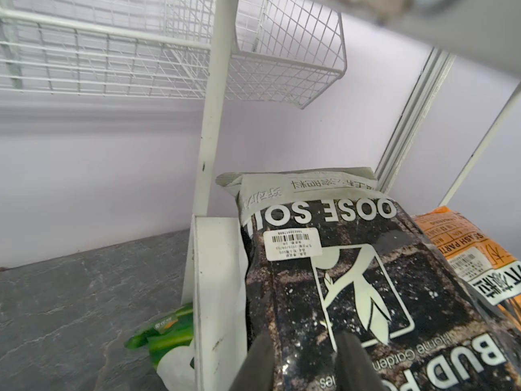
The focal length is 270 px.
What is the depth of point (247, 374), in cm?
7.3
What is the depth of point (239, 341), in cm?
14.9
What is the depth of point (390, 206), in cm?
22.6
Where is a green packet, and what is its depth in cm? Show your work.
Pixel: (168, 333)
Endpoints: (155, 320), (174, 348)
Size in the image = √((174 - 155)² + (348 - 320)²) = 34 px
True size ≈ 3.2 cm
Distance = focal length · true size / size in the image = 270 · 3.2 / 34 = 25.4 cm
